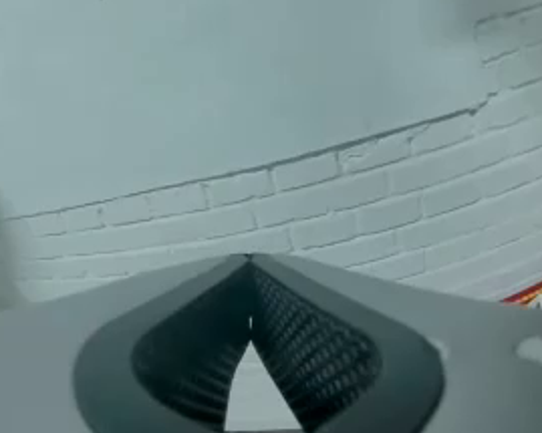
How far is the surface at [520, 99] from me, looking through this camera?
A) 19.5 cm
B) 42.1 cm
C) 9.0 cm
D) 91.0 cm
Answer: B)
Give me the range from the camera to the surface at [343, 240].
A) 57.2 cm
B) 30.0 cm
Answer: A)
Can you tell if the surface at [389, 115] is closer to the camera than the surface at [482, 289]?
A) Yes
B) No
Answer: A)
